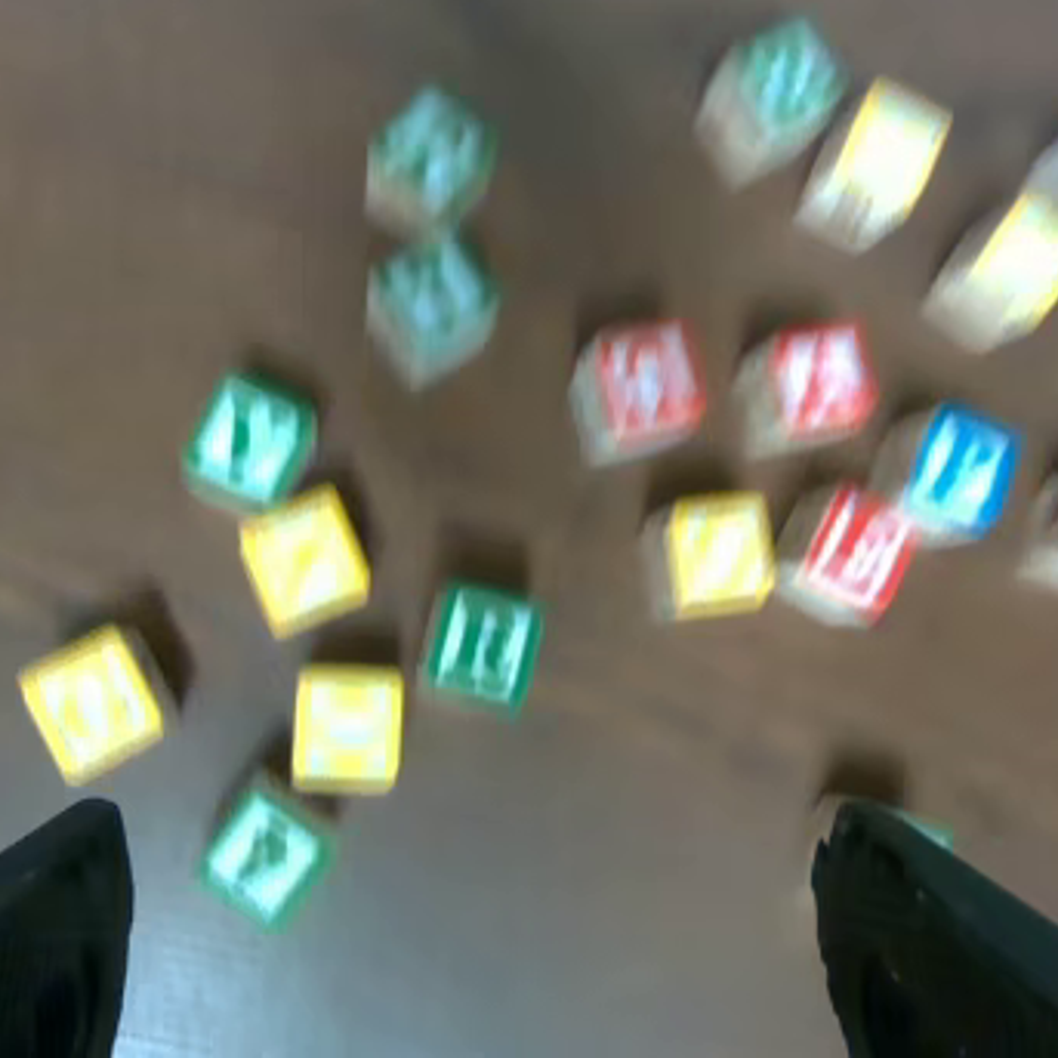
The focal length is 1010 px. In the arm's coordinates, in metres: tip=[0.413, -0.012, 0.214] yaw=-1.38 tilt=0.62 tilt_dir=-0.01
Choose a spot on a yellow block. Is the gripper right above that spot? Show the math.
Yellow block: at (353, 692)
Going straight down, the gripper lands at: (362, 723)
Gap right in the image ≈ -0.003 m
Gap up in the image ≈ 0.009 m
Image right, in the arm's axes = (cos(yaw), sin(yaw)) = (cos(-1.38), sin(-1.38)) = (0.190, -0.982)
Image up, in the arm's axes = (-sin(yaw), cos(yaw)) = (0.982, 0.190)
Move = gap right · image right + gap up · image up = -0.003 · (0.190, -0.982) + 0.009 · (0.982, 0.190) = (0.008, 0.005) m
Target = tip + move = (0.413, -0.012) + (0.008, 0.005) = (0.421, -0.007) m
Length of the move = √(0.008² + 0.005²) = 0.009 m
Lined up (within 0.02 m)? 0.009 < 0.02, so yes
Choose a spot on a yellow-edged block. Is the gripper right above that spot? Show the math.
Yellow-edged block: at (717, 535)
Going straight down, the gripper lands at: (362, 723)
Gap right in the image ≈ 0.106 m
Gap up in the image ≈ 0.057 m
Image right, in the arm's axes = (cos(yaw), sin(yaw)) = (cos(-1.38), sin(-1.38)) = (0.190, -0.982)
Image up, in the arm's axes = (-sin(yaw), cos(yaw)) = (0.982, 0.190)
Move = gap right · image right + gap up · image up = 0.106 · (0.190, -0.982) + 0.057 · (0.982, 0.190) = (0.076, -0.093) m
Target = tip + move = (0.413, -0.012) + (0.076, -0.093) = (0.489, -0.105) m
Length of the move = √(0.076² + (-0.093)²) = 0.120 m
Lined up (within 0.02 m)? 0.120 ≥ 0.02, so no
